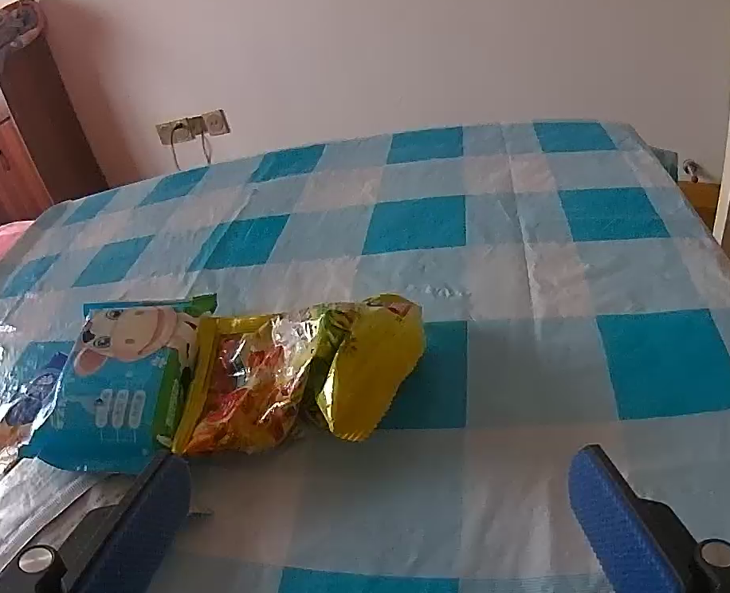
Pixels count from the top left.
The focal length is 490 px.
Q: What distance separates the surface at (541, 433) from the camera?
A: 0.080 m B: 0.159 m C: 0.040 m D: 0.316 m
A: B
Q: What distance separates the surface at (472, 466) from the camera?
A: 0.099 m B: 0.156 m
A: B
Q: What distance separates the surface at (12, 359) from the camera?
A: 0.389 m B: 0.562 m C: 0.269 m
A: C
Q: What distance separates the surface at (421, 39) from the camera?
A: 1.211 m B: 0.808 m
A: A
